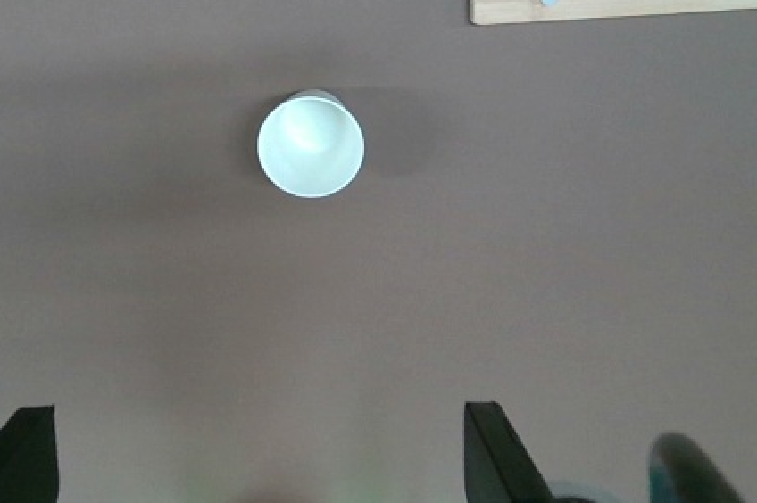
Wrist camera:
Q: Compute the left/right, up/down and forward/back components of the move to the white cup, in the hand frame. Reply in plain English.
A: 0.8 inches to the right, 1.2 inches up and 16.1 inches forward to reach the white cup.
